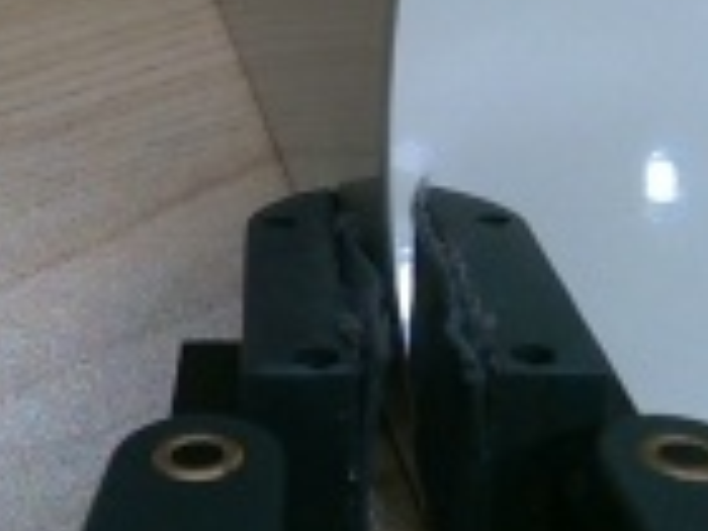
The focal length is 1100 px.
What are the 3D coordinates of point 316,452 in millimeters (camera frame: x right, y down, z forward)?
(-3, 12, 73)

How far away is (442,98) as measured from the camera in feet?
0.441

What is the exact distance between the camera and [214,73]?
0.430 feet

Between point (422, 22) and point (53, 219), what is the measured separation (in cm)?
5.4

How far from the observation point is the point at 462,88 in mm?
136

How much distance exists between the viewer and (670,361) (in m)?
0.122

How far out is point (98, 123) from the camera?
0.124 m

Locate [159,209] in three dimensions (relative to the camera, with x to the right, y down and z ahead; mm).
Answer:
(-22, -6, 120)

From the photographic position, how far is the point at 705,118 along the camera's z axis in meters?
0.140

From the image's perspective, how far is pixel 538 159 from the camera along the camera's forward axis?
0.434 ft

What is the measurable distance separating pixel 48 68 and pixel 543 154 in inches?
2.36

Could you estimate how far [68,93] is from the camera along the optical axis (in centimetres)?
12.6

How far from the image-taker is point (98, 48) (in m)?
0.130

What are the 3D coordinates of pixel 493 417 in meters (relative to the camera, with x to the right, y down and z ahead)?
(0.009, 0.010, 0.073)

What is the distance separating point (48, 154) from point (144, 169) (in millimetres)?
11
